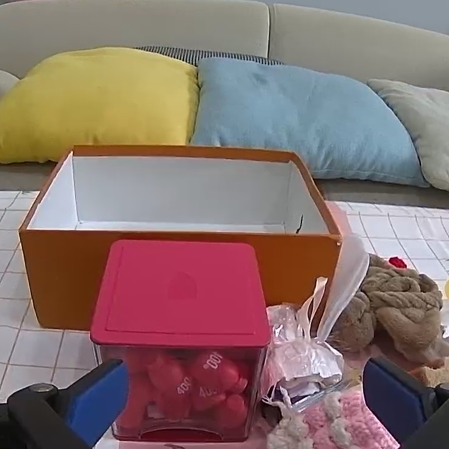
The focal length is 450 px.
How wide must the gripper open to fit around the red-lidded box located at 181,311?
about 113mm

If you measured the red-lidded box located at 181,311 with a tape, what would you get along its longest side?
about 163mm

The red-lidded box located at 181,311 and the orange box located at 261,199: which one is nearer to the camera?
the red-lidded box

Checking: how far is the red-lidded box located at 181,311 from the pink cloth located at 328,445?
about 138mm

